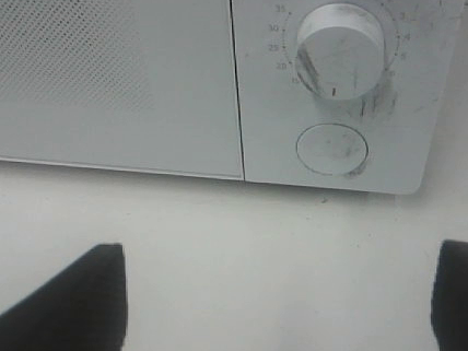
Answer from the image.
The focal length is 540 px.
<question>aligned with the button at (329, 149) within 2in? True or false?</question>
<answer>True</answer>
